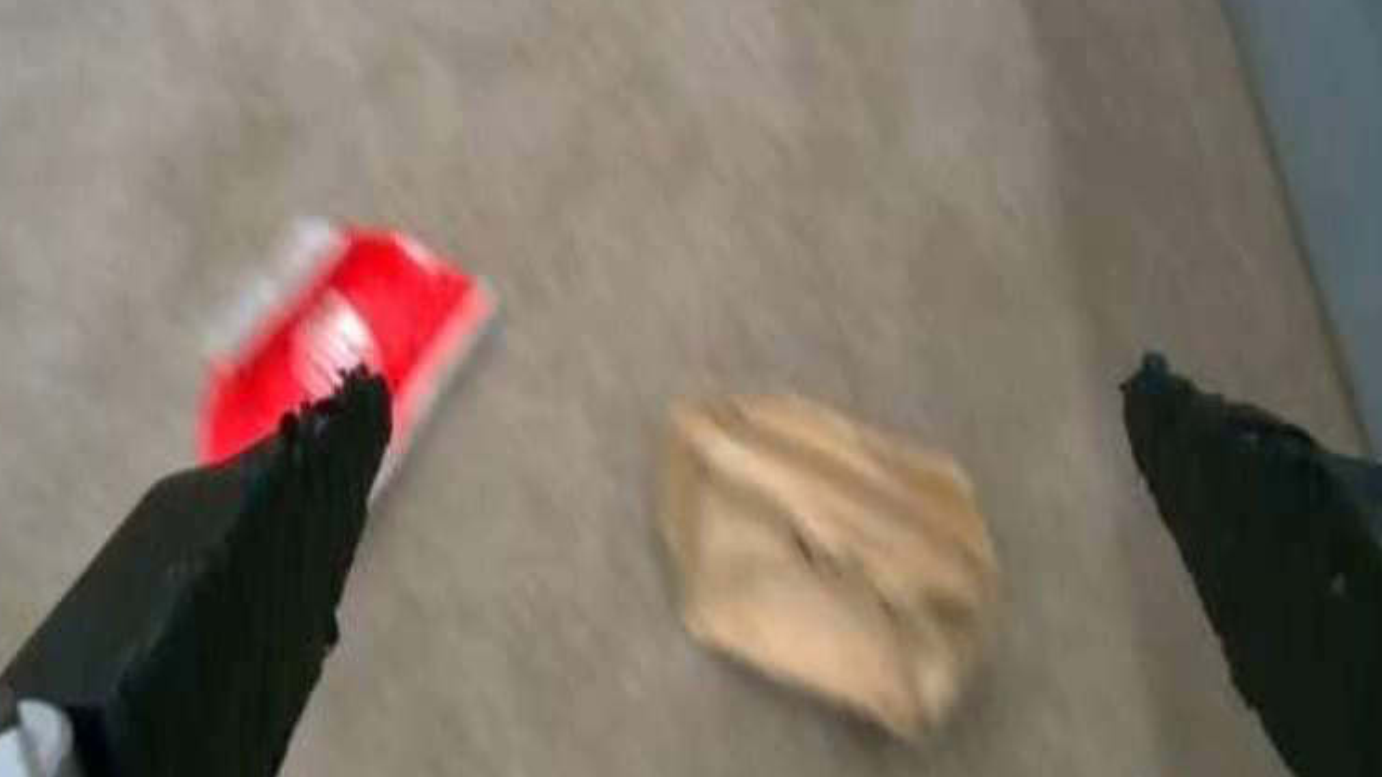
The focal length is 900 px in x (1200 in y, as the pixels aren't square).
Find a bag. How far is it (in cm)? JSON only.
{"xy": [827, 558], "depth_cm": 39.9}
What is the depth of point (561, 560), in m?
0.457
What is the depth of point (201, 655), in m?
0.080
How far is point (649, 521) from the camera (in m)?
0.466
